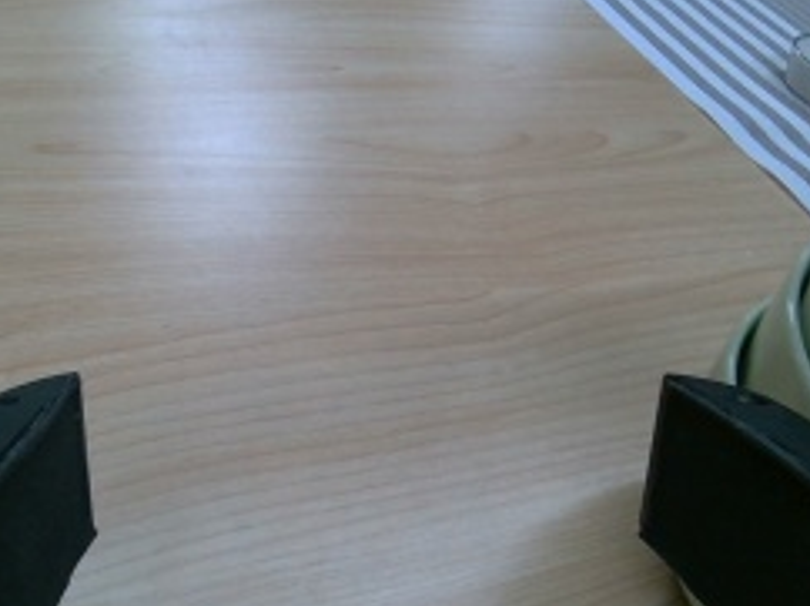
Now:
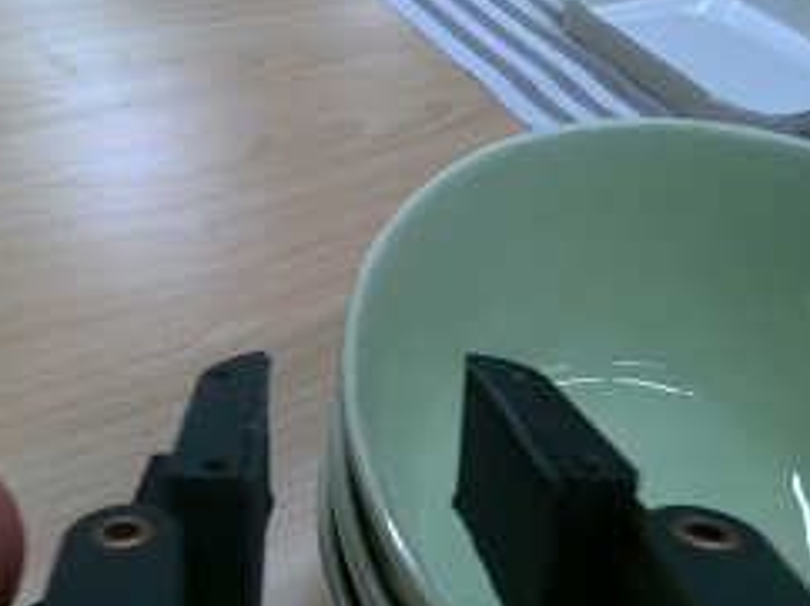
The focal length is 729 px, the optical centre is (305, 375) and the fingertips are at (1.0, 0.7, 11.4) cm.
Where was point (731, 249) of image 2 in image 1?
out of view
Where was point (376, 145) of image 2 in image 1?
[620, 158]
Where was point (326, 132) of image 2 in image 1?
[576, 138]
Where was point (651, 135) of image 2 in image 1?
out of view
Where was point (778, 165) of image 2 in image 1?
out of view
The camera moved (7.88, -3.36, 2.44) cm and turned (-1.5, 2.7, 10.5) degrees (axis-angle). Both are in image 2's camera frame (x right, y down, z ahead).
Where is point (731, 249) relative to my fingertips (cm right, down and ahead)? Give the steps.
In image 1: out of view, so can't triangulate
Depth by eye ≈ 13.9 cm
Right of the camera = (x − centre x) × depth ÷ focal length = (731 − 305) × 13.9 ÷ 729 = 8.1 cm
Down from the camera = (y − centre y) × depth ÷ focal length = (249 − 375) × 13.9 ÷ 729 = -2.4 cm
From the fingertips = (right, down, depth) − fingertips = (8.1, -2.4, 13.9) − (1.0, 0.7, 11.4) = (7.1, -3.1, 2.5) cm
Between the fingers? no
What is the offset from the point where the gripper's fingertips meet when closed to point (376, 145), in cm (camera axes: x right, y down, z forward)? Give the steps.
In image 1: (620, 158)
Lens distortion: small
With the camera's turn undone = (620, 158) rotated by (1.5, -2.7, -10.5) degrees = (537, 91)
Shift in x = 537 − 376 = 161 px
Pixels from centre = 537 − 305 = 232 px
Depth = (focal length × move right − pixels from centre × move ahead) ÷ shift = (729 × 7.88 − 232 × 2.44) ÷ 161 = (5744.52 − 566.08) ÷ 161 = 5178.44 ÷ 161 = 32.2 cm
Right of the camera = (x − centre x) × depth ÷ focal length = (376 − 305) × 32.2 ÷ 729 = 3.1 cm
Down from the camera = (y − centre y) × depth ÷ focal length = (145 − 375) × 32.2 ÷ 729 = -10.2 cm
From the fingertips = (right, down, depth) − fingertips = (3.1, -10.2, 32.2) − (1.0, 0.7, 11.4) = (2.1, -10.9, 20.8) cm
Between the fingers? no
